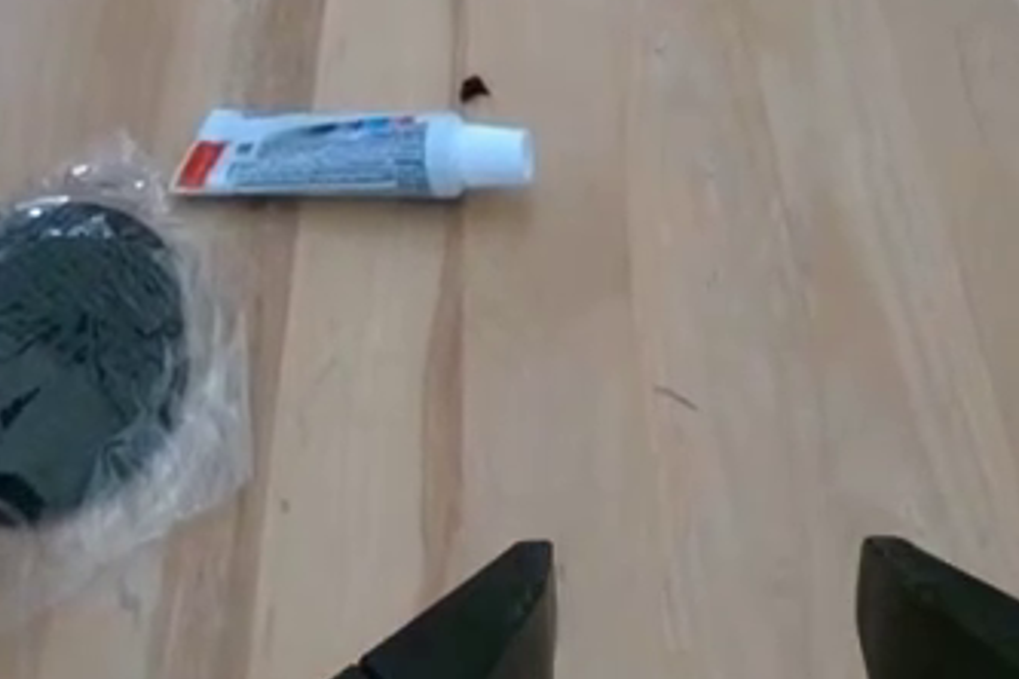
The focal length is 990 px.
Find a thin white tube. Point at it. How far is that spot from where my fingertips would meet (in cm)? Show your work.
Where the fingertips would meet: at (710, 579), depth ~ 10.9 cm
Thin white tube: at (359, 154), depth ~ 27.5 cm
Forward = object depth - fingertip depth = 27.5 - 10.9 = 16.6 cm
Right of the fingertips ~ -8.1 cm
Down from the fingertips ~ -9.0 cm
Total distance = sqrt(forward**2 + right**2 + down**2) = sqrt(16.6**2 + (-8.1)**2 + (-9.0)**2) = 20.5 cm
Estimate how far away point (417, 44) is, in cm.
32.1
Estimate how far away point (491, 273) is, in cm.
27.7
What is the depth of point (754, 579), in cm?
23.5
